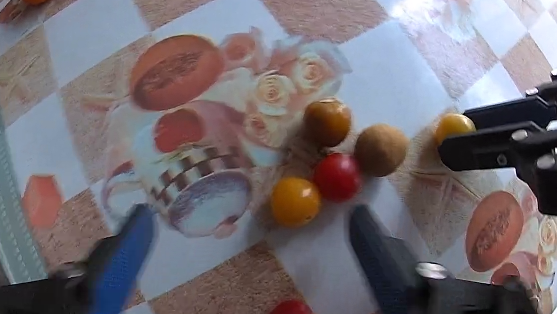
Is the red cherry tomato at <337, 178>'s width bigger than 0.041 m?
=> no
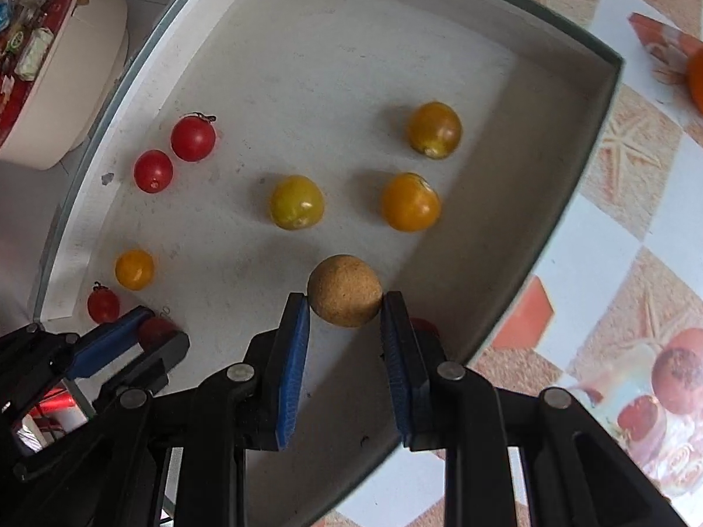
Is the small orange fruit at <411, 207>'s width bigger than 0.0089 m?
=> yes
